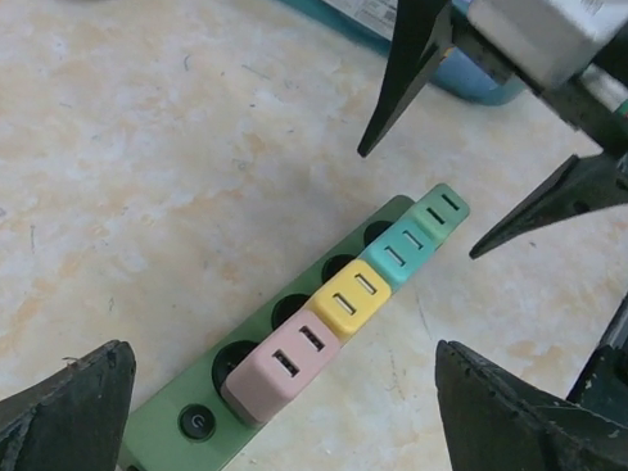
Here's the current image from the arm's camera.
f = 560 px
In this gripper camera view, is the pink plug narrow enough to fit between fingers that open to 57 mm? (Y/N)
Y
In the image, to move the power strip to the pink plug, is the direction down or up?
up
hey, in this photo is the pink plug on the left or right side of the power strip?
right
